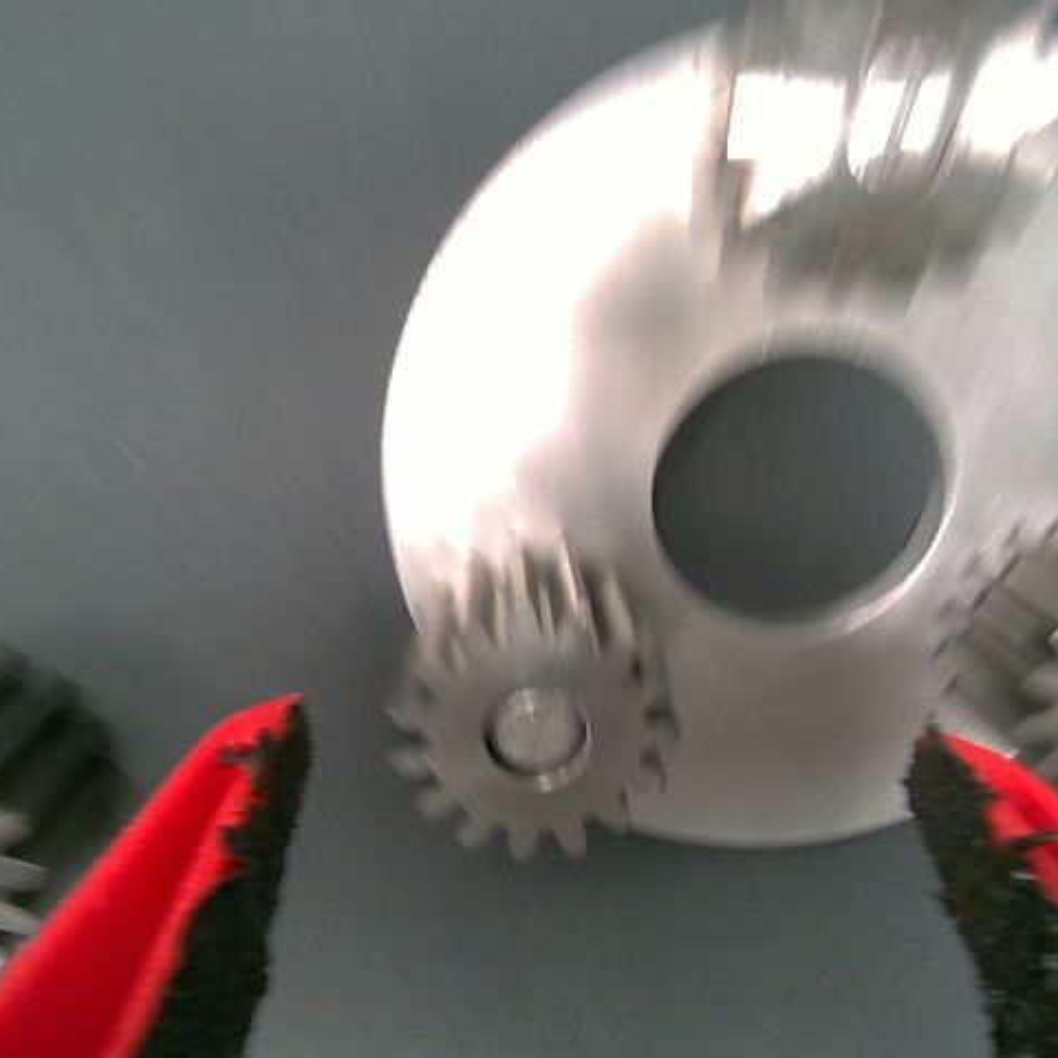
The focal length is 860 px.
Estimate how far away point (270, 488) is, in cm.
14.8
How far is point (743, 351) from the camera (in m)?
0.139
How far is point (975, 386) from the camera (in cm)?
14.2
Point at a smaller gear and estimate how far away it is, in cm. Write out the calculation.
Location: (532, 706)
Edge pixels: (461, 812), (624, 598)
Size in the image = √((624 - 461)² + (812 - 598)²) = 269 px
True size ≈ 3.9 cm
Distance = focal length · true size / size in the image = 860 · 3.9 / 269 = 12.5 cm
